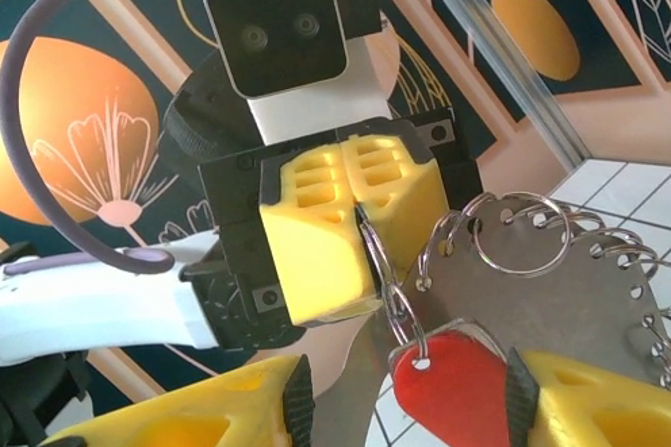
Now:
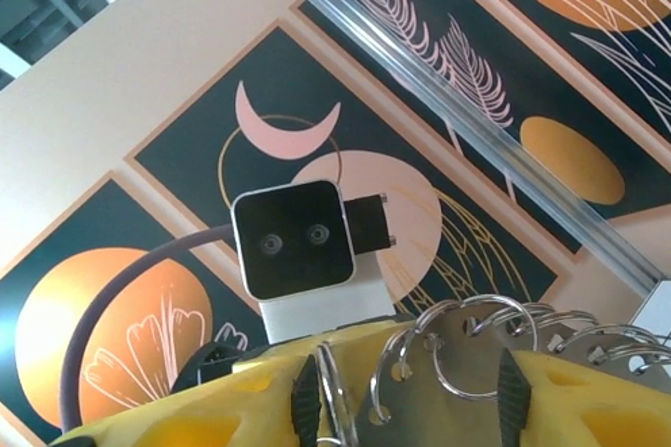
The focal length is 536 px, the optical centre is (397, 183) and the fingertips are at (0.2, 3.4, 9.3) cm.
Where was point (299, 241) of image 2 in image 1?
[286, 32]
